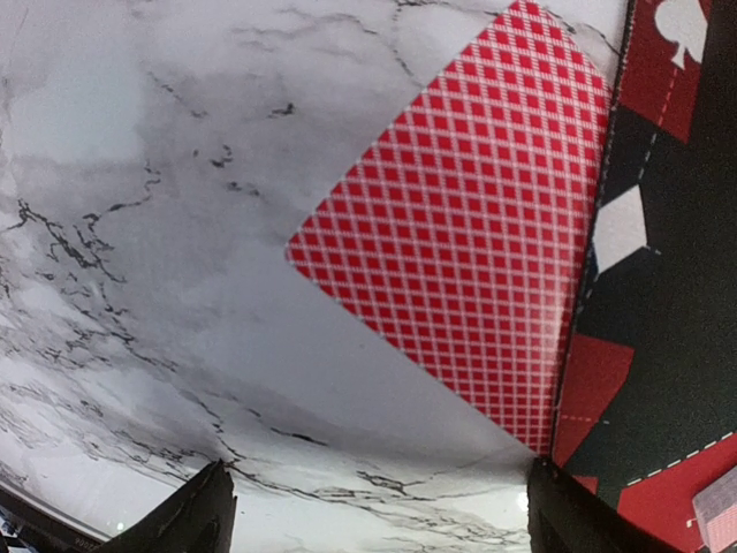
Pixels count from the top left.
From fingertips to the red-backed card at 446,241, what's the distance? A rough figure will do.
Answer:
Approximately 67 mm.
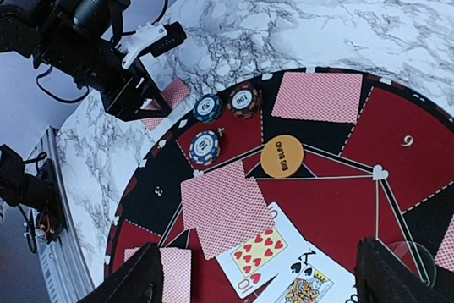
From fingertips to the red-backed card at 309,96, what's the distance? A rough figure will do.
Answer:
Approximately 259 mm.
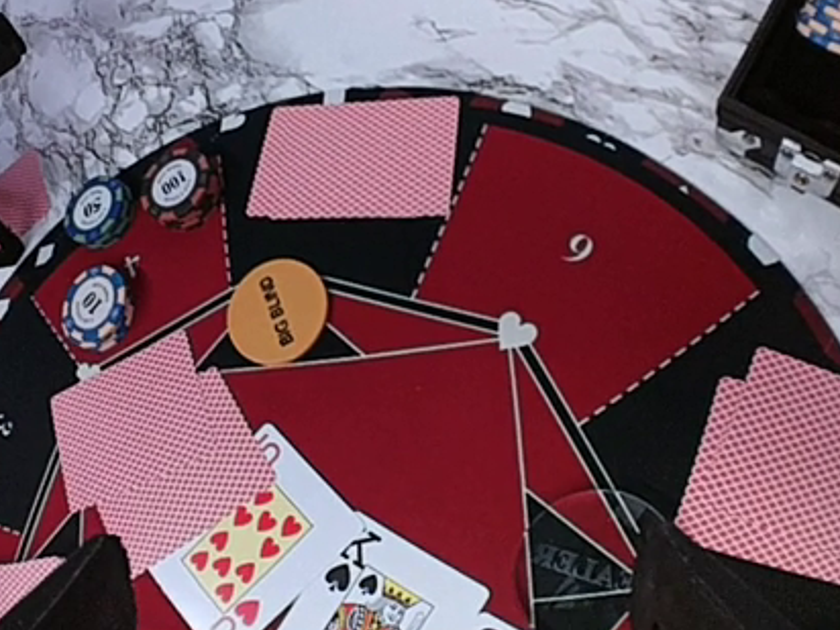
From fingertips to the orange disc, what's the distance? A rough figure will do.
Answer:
Approximately 220 mm.
